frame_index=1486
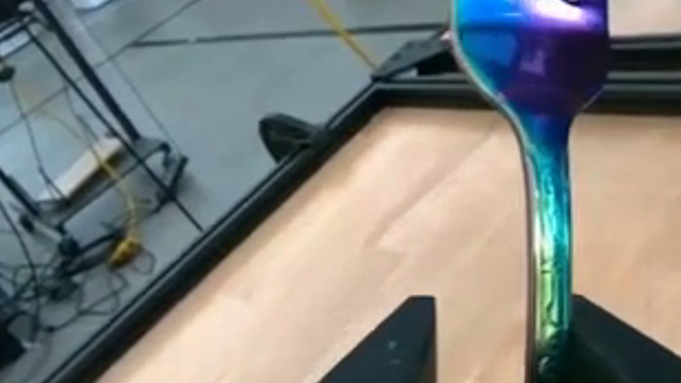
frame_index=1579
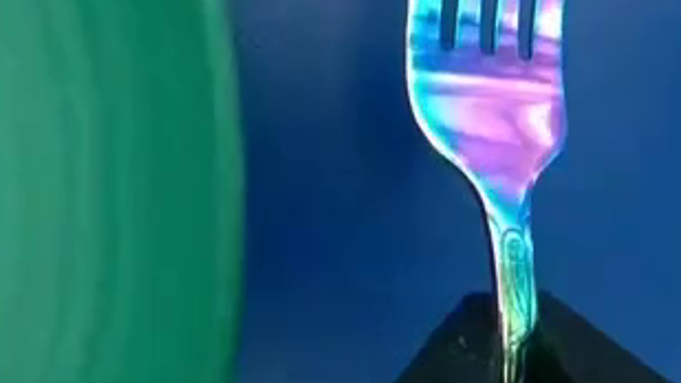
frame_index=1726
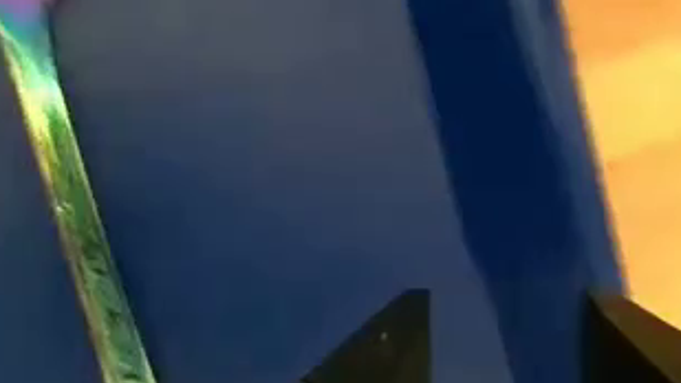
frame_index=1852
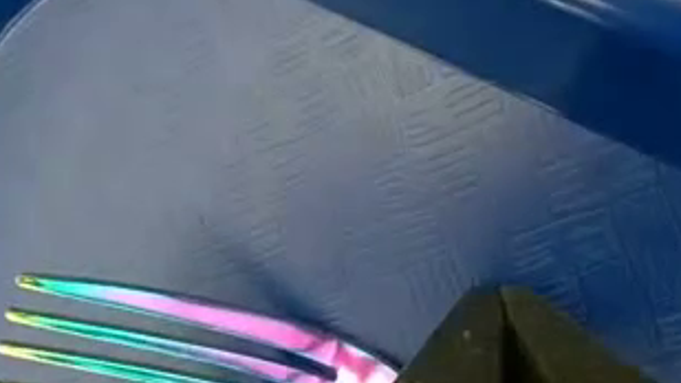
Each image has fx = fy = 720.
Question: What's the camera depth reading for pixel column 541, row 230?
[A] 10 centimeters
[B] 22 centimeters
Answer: [A]

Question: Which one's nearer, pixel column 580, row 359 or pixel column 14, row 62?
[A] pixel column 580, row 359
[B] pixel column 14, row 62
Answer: [A]

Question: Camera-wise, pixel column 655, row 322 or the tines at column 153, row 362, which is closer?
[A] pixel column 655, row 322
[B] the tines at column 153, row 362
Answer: [A]

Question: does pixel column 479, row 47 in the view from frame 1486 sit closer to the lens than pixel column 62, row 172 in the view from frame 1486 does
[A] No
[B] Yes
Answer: [B]

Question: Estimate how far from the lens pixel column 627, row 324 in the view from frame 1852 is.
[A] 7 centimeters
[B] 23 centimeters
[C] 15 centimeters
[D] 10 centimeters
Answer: [D]

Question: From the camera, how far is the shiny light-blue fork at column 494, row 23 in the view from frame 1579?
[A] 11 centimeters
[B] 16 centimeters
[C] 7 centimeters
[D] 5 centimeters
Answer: [A]

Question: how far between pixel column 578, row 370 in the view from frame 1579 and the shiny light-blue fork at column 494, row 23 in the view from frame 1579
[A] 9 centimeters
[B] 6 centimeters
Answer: [B]

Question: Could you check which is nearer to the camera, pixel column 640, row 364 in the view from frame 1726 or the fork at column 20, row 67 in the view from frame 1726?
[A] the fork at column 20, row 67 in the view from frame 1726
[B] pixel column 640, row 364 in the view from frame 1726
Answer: [B]

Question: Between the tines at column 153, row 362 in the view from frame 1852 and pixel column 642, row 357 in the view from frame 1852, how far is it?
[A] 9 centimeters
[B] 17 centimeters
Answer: [A]

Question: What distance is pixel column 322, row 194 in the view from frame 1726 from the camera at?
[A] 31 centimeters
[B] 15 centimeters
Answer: [B]

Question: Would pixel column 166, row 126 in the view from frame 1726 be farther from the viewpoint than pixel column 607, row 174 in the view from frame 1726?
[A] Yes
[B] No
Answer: [B]

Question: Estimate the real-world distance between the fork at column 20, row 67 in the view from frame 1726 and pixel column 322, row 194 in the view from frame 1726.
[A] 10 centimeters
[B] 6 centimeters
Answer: [B]

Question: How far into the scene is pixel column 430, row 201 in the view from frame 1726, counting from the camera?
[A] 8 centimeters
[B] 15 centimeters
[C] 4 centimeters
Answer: [B]

